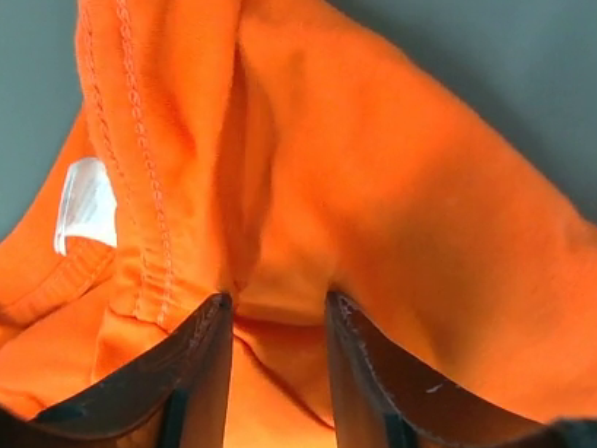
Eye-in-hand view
Q: How far into the scene is point column 497, row 12, counting from the camera in cm?
A: 11.4 cm
Q: Can you tell me which is farther away, the white label or point column 378, row 75?
A: the white label
Q: Please report the distance between the lens and point column 272, row 226. Use cm.
A: 14.5 cm
